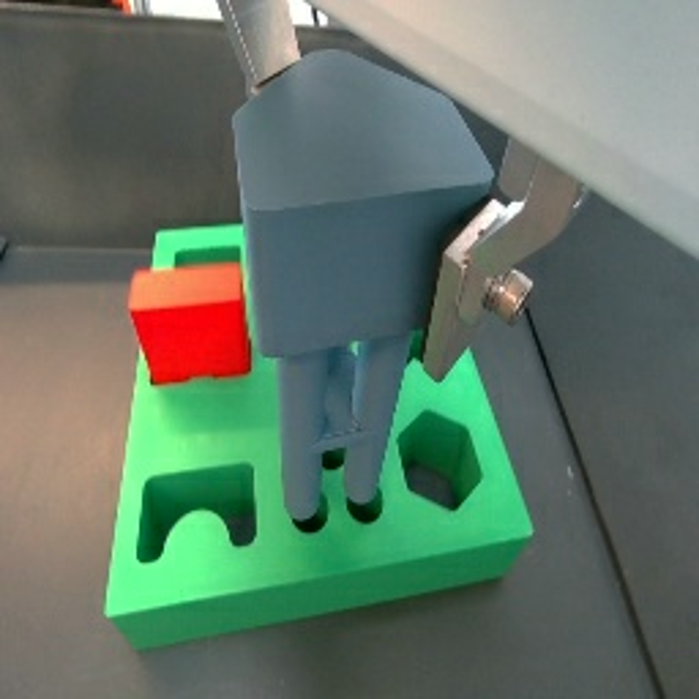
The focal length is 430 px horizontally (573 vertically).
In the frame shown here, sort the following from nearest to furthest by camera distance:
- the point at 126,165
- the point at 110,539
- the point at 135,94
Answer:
1. the point at 110,539
2. the point at 135,94
3. the point at 126,165

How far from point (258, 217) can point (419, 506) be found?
17.7 cm

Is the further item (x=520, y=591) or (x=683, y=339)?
(x=683, y=339)

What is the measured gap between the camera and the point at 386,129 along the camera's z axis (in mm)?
128

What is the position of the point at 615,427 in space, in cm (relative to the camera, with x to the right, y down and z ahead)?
(20.1, 4.3, 30.9)

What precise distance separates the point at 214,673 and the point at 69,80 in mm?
360

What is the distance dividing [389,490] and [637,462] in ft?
0.596

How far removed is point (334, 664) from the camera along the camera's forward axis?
0.246 metres

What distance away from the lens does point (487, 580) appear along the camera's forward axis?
27.4cm

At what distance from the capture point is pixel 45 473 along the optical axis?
29.3 centimetres

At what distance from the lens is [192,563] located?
8.69 inches

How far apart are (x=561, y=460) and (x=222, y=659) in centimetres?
26.1

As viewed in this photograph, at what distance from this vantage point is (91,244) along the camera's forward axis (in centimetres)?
41.1

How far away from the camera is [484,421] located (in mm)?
278

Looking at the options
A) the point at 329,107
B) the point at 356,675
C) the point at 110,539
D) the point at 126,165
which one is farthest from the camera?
the point at 126,165

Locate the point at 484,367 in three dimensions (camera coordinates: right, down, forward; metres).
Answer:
(0.124, 0.012, 0.368)

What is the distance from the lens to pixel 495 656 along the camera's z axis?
25.3 cm

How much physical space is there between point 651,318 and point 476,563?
20.1 centimetres

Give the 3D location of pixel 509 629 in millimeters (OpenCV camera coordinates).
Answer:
(104, 130, 261)

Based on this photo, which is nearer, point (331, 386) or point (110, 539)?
point (331, 386)

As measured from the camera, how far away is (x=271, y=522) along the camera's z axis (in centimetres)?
23.5

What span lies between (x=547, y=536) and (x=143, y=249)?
0.397 meters
